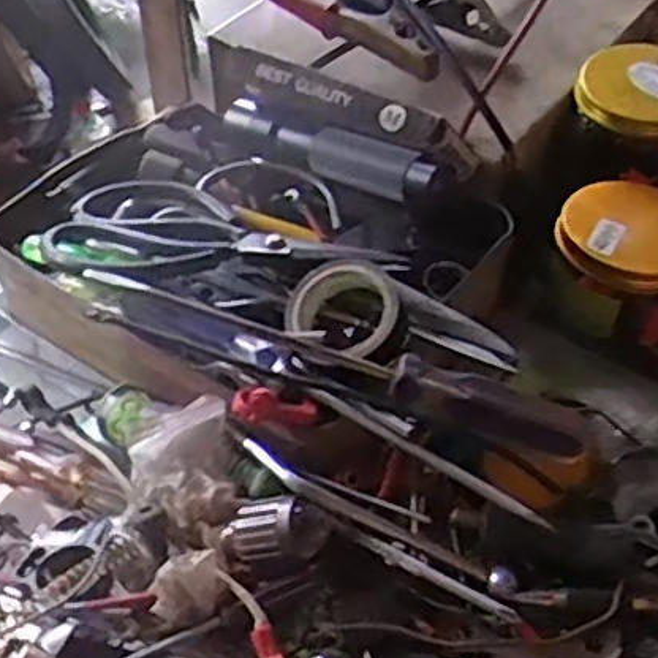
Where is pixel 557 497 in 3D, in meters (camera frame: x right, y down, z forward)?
(0.106, 0.078, 0.422)

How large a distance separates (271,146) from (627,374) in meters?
0.251

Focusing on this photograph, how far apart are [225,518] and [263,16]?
1.255 ft

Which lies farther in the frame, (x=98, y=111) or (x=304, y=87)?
(x=98, y=111)

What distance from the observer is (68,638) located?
1.266 ft

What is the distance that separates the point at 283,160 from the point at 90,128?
2.091 metres

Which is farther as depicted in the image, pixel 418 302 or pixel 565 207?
pixel 565 207

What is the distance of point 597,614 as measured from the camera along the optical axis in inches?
15.59

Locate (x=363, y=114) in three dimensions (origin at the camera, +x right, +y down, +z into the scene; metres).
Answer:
(0.019, -0.118, 0.506)

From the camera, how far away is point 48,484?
442 mm

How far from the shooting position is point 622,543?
0.407 meters

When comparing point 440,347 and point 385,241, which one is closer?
point 440,347

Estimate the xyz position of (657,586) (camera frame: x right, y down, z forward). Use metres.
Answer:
(0.151, 0.118, 0.417)

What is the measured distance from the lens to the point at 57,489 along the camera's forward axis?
441mm

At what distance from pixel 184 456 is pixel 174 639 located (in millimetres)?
80

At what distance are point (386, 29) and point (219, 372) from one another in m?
0.261

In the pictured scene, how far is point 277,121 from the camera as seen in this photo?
1.811 feet

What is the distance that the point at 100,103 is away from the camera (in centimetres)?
244.3

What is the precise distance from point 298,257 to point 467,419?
0.402ft

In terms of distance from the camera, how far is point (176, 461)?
0.411 meters

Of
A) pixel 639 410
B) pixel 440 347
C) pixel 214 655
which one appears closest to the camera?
pixel 214 655

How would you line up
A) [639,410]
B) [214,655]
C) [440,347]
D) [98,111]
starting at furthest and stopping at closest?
[98,111], [639,410], [440,347], [214,655]

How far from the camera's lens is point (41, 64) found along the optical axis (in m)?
2.359
